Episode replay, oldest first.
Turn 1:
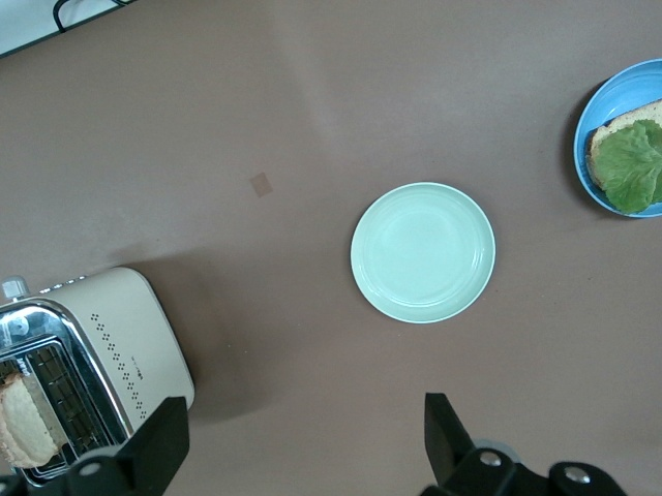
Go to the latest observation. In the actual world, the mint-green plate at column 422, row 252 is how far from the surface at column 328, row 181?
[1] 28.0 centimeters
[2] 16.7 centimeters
[2]
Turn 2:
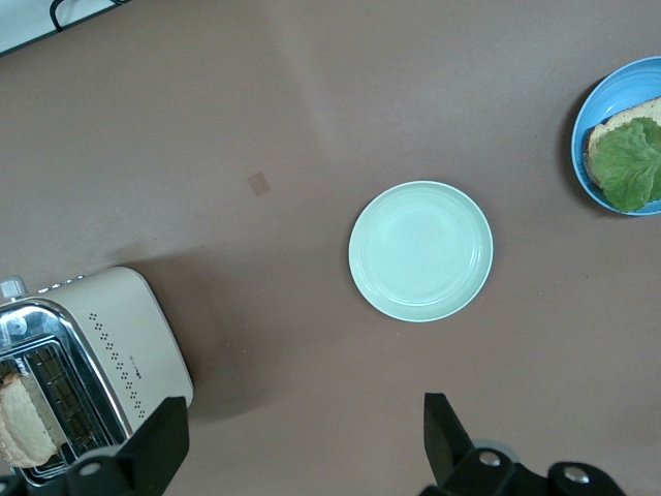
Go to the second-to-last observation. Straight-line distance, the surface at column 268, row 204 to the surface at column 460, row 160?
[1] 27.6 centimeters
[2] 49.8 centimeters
[1]
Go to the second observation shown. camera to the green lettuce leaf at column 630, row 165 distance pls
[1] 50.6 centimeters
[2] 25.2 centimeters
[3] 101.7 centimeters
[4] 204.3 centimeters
[1]
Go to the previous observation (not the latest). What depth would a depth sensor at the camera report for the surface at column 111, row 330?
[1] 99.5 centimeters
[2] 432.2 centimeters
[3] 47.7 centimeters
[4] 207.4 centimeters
[3]
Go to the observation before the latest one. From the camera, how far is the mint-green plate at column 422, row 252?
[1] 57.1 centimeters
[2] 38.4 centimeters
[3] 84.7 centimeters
[1]
